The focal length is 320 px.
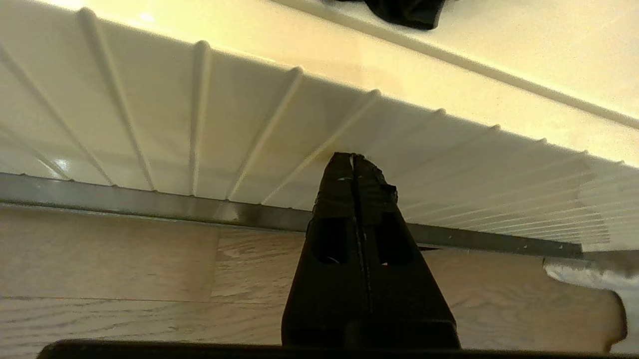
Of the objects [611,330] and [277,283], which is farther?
[611,330]

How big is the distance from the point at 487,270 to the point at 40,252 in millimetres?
723

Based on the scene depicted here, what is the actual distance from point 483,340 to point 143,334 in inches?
22.17

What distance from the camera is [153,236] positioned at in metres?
0.44

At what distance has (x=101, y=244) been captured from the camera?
41.6 centimetres

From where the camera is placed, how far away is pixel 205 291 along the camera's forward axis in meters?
0.45

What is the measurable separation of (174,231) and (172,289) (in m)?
0.08

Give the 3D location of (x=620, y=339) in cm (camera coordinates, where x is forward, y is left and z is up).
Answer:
(72.1, -67.8, -36.1)

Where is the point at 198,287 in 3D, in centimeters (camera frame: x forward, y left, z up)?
(44.3, 16.9, -14.8)

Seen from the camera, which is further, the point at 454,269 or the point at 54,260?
the point at 454,269

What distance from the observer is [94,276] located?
1.324 feet

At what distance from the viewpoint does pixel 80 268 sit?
1.314 ft

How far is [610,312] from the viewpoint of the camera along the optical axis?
73.5cm

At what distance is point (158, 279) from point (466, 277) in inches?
20.83

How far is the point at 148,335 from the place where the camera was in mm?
407

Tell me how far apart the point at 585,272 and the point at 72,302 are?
2.778 feet

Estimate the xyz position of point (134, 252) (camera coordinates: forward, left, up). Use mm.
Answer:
(427, 250, -96)

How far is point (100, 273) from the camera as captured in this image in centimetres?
40.7

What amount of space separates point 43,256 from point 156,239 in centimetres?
12.6

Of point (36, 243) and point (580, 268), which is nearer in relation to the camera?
point (36, 243)

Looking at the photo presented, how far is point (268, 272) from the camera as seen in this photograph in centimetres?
48.3
